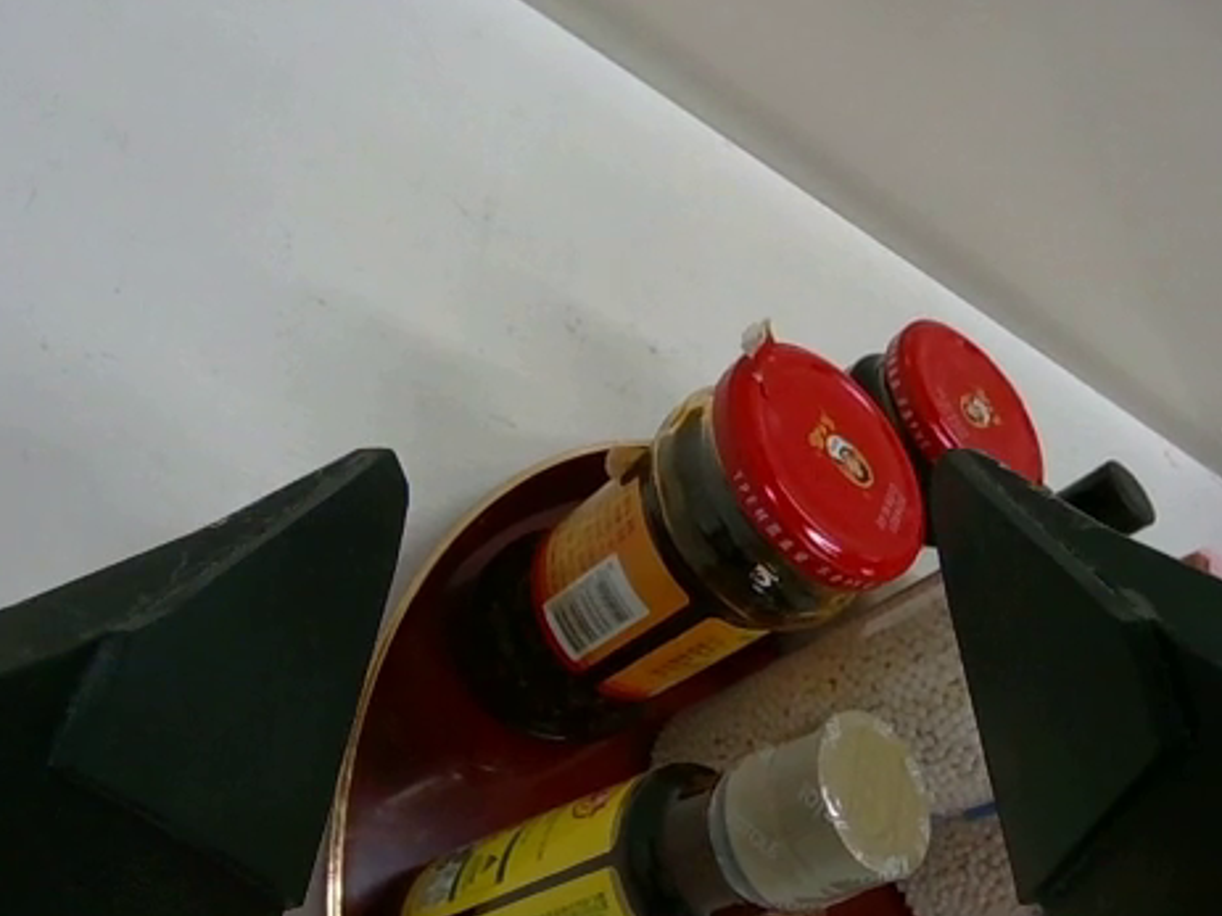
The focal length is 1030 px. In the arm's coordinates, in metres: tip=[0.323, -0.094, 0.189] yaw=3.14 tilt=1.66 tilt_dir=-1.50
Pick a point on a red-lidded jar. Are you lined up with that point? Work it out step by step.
Red-lidded jar: at (771, 502)
Going straight down, the gripper lands at: (204, 834)
Gap right in the picture ≈ 0.060 m
Gap up in the picture ≈ 0.047 m
Picture right, in the arm's axes = (cos(yaw), sin(yaw)) = (cos(3.14), sin(3.14)) = (-1.000, 0.002)
Picture up, in the arm's axes = (-sin(yaw), cos(yaw)) = (-0.002, -1.000)
Move = gap right × picture right + gap up × picture up = 0.060 × (-1.000, 0.002) + 0.047 × (-0.002, -1.000) = (-0.060, -0.047) m
Target = tip + move = (0.323, -0.094) + (-0.060, -0.047) = (0.263, -0.141) m
Distance to move = √((-0.060)² + (-0.047)²) = 0.076 m
Lined up (within 0.02 m)? 0.076 ≥ 0.02, so no
